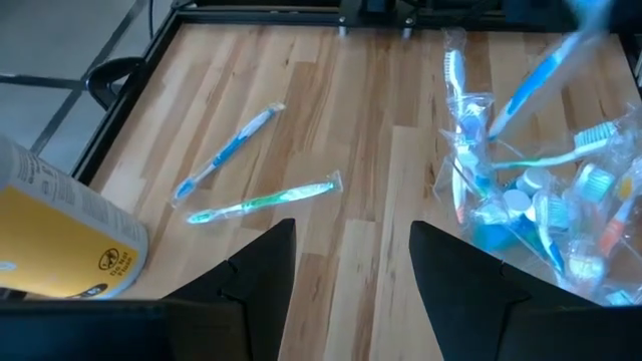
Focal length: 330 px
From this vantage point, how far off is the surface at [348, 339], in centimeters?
It's 32.8 centimeters away.
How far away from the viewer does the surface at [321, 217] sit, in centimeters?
I'd say 39.5 centimeters.
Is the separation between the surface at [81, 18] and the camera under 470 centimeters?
yep
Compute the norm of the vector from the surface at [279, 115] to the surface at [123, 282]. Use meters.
approx 0.288 meters
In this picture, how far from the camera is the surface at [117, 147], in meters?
About 0.478 meters from the camera.
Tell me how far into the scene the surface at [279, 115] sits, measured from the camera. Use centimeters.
It's roughly 47.6 centimeters from the lens.
